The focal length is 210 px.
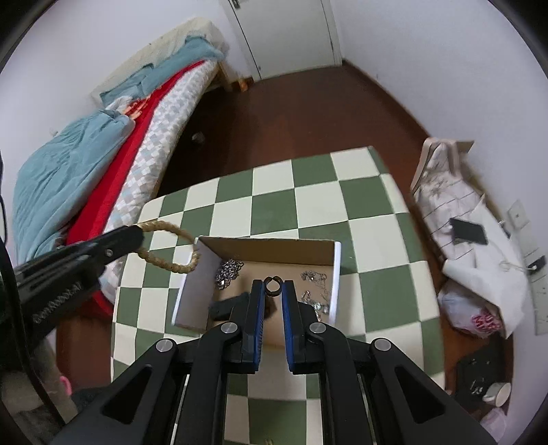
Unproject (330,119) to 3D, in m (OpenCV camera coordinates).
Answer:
(0.350, -0.697, 1.134)

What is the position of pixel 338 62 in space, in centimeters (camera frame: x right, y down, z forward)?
(66.7, -173.7, 156.4)

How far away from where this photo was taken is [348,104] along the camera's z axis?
1.18 metres

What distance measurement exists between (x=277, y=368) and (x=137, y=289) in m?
0.30

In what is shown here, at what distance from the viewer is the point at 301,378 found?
214mm

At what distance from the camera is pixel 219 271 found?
31.0 cm

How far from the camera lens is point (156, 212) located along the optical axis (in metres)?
0.43

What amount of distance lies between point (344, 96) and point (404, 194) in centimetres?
95.5

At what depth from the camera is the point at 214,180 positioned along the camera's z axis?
42.6 cm

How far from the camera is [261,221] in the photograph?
0.34 meters

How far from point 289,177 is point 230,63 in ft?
6.54

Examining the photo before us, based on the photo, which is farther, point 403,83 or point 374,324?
point 403,83

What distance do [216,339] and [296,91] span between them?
181.1 cm

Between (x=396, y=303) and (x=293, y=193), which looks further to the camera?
(x=293, y=193)

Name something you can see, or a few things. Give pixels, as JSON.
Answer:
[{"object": "small dark ring", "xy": [273, 286]}, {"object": "cardboard box", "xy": [334, 270]}]

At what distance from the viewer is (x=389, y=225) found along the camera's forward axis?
0.28 m

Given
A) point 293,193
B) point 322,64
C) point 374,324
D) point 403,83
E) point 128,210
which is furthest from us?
point 322,64

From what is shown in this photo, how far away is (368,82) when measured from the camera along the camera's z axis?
126.3cm
